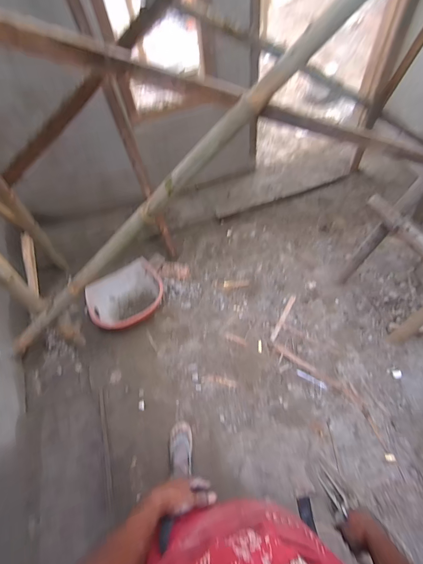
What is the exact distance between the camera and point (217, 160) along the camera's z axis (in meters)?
1.951

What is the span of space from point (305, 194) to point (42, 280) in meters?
1.717

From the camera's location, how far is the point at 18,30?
61.1 cm

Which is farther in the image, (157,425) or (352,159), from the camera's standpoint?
(352,159)

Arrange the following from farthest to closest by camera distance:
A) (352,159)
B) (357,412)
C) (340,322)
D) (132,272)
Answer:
(352,159)
(132,272)
(340,322)
(357,412)

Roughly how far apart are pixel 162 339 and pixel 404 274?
137.1 centimetres

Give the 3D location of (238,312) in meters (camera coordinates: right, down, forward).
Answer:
(0.151, 0.170, 1.736)

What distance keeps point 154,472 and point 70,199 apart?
5.199ft

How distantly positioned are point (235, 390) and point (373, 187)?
159.5 centimetres

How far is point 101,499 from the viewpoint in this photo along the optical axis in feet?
4.213

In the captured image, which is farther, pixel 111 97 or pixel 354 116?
pixel 354 116

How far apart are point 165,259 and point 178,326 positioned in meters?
0.434

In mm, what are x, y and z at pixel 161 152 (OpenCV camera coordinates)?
(-293, -764, 1809)

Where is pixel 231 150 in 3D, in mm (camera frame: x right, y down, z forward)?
(130, -839, 1951)

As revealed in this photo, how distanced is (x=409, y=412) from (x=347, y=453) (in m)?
0.357

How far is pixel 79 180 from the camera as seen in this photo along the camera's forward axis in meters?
1.861

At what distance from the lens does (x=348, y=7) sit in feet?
2.343

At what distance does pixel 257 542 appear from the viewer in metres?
0.378

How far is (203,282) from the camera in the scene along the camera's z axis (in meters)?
1.840

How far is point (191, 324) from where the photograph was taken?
1703mm

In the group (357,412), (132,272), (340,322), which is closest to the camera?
(357,412)

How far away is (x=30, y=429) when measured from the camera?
143.3 cm

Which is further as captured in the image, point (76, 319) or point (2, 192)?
point (76, 319)
